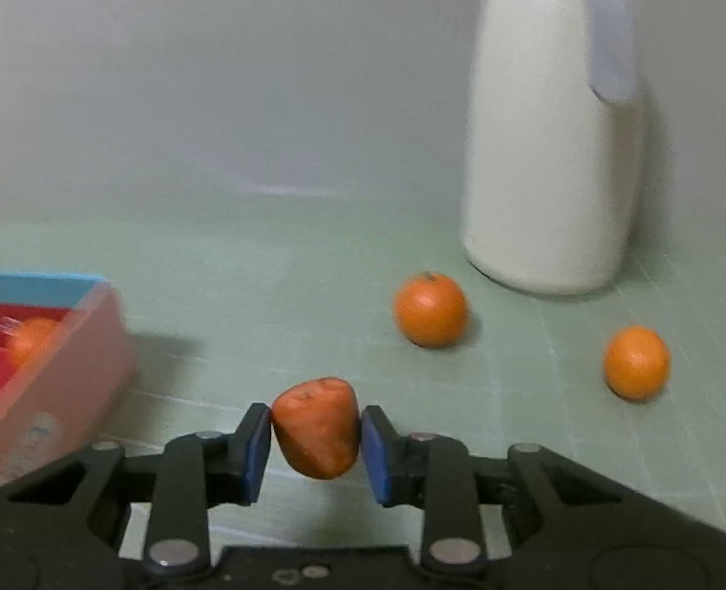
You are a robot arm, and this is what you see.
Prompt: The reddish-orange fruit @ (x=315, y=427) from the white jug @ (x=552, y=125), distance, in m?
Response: roughly 0.228 meters

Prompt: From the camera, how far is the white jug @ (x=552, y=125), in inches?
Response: That's 10.1 inches.

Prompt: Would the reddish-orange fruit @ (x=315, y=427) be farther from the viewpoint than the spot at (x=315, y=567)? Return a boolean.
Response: true

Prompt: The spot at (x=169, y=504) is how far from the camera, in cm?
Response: Roughly 6.6 centimeters.

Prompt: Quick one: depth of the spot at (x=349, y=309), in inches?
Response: Its depth is about 11.9 inches.

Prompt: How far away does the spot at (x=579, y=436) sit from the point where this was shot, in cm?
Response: Depth: 20.6 centimeters.

